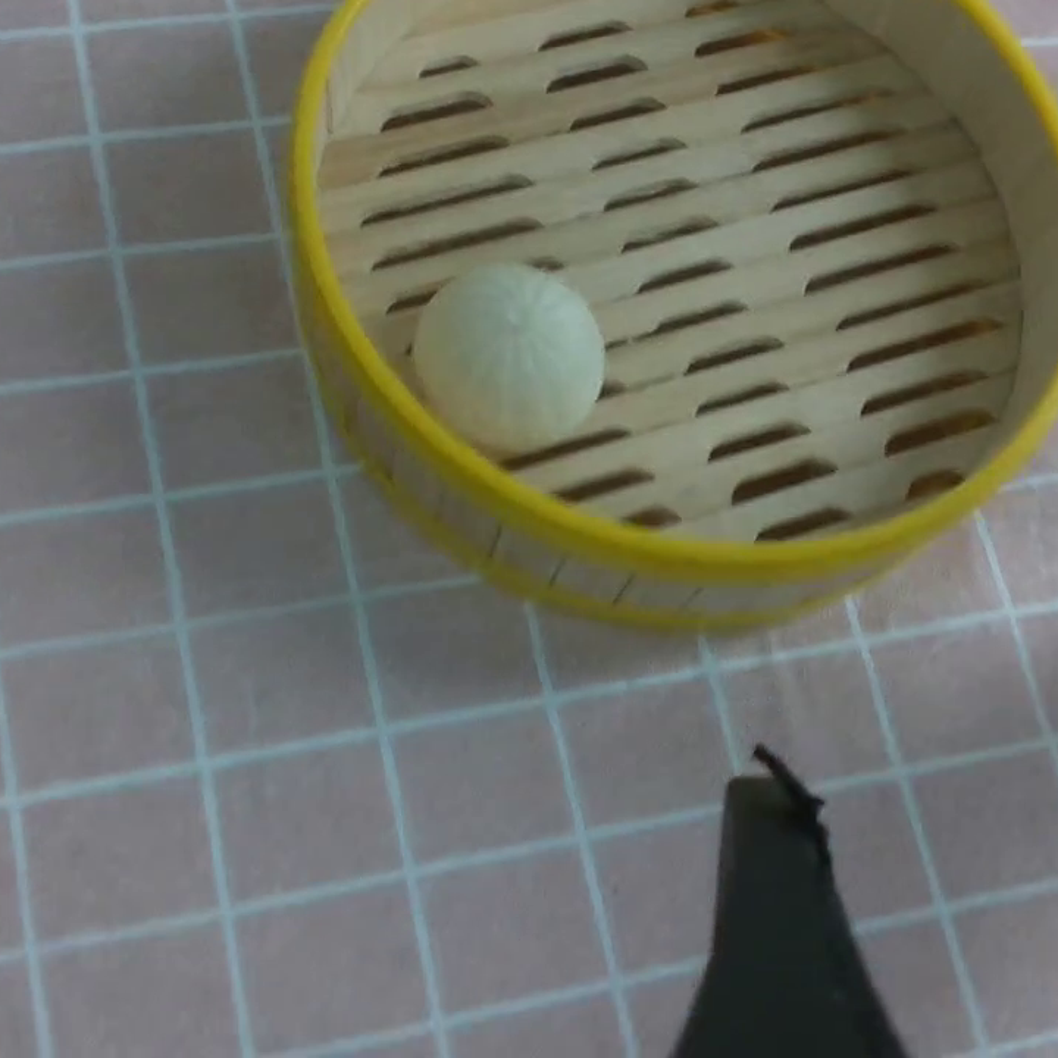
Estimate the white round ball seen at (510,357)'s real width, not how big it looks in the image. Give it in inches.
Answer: 2.0
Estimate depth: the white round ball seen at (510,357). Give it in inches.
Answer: 13.2
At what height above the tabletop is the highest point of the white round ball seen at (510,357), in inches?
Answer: 2.6
